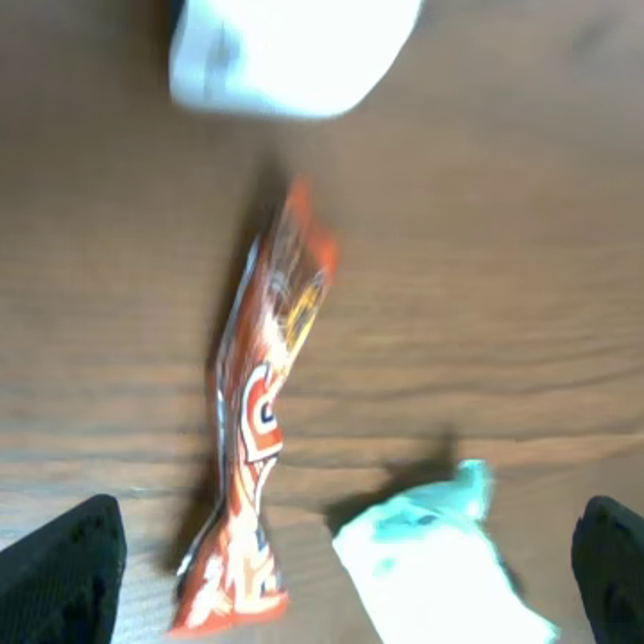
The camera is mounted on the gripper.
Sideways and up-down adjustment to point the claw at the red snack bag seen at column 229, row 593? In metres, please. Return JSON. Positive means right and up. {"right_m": -0.044, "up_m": -0.115}
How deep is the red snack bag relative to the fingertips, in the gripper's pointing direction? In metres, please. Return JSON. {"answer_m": 0.080}
